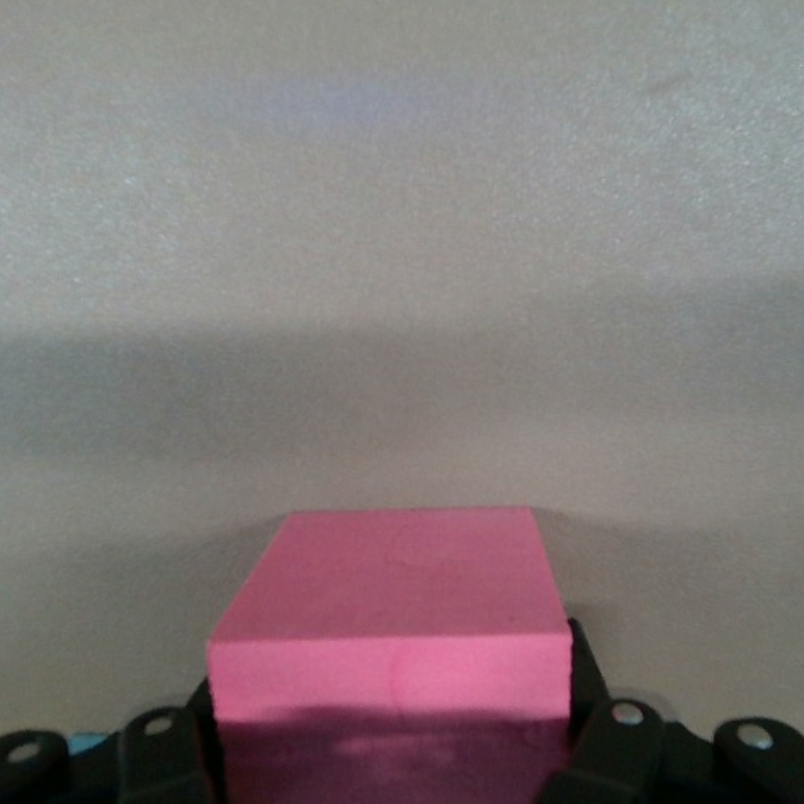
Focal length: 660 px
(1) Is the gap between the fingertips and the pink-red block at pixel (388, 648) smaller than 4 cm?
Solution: No.
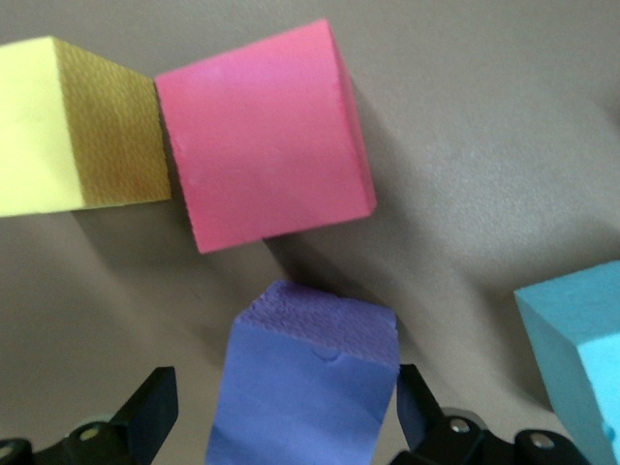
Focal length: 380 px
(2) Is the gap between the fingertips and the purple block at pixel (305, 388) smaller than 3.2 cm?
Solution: No.
